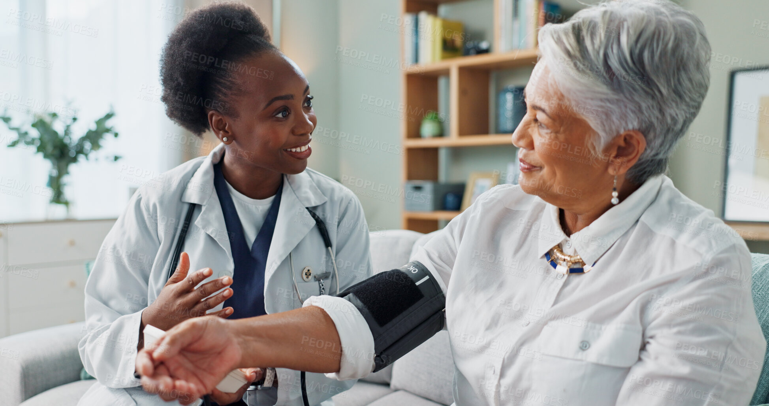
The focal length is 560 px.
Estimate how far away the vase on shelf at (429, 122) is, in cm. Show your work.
Edges: (431, 110), (431, 137)
True span ≈ 17.3 cm
Apparent span = 137 − 110 = 27 px
Distance from the camera = focal length × true span / apparent span = 560 × 17.3 / 27 = 358.8 cm
